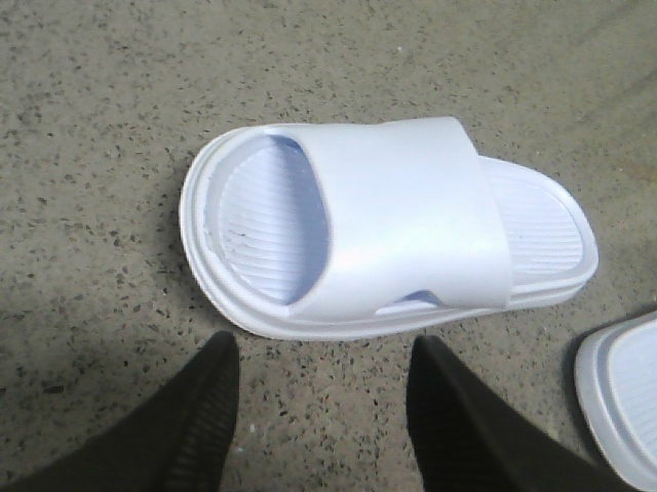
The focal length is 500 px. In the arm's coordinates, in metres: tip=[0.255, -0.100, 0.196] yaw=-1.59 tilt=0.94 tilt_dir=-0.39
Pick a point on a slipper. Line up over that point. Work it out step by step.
Slipper: at (326, 231)
Going straight down, the gripper lands at: (213, 413)
Gap right in the picture ≈ 0.024 m
Gap up in the picture ≈ 0.062 m
Picture right, in the arm's axes = (cos(yaw), sin(yaw)) = (cos(-1.59), sin(-1.59)) = (-0.019, -1.000)
Picture up, in the arm's axes = (-sin(yaw), cos(yaw)) = (1.000, -0.019)
Move = gap right × picture right + gap up × picture up = 0.024 × (-0.019, -1.000) + 0.062 × (1.000, -0.019) = (0.062, -0.025) m
New position = tip + move = (0.255, -0.100) + (0.062, -0.025) = (0.317, -0.125) m
Distance to move = √(0.062² + (-0.025)²) = 0.067 m
Lined up before the move (within 0.02 m)? 0.067 ≥ 0.02, so no
